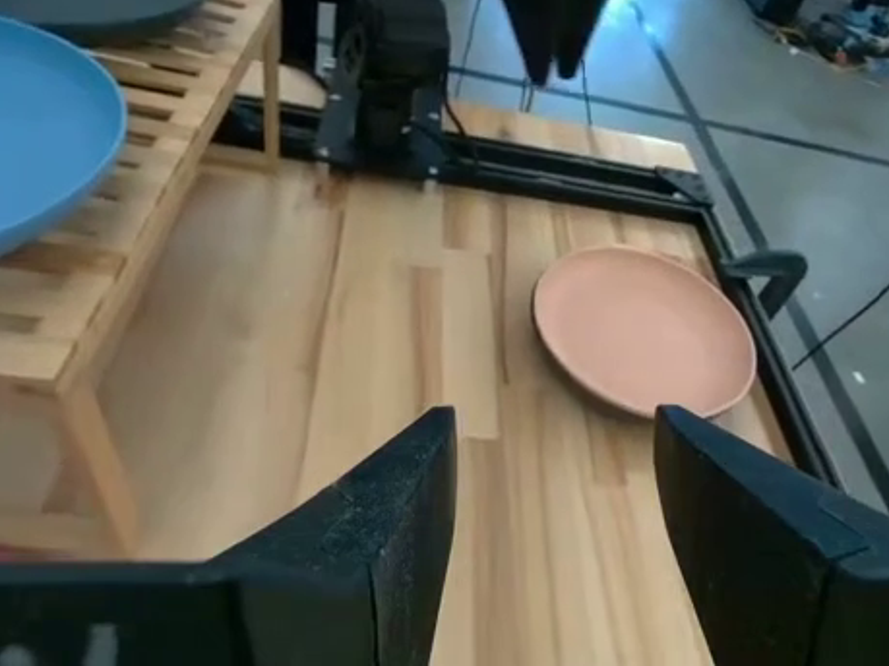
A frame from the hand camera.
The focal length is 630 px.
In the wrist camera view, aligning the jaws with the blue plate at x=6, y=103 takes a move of 9.8 inches left and 1.9 inches up.
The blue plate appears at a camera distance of 11.7 inches.
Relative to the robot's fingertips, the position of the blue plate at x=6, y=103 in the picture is higher.
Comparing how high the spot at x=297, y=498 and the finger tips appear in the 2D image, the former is lower.
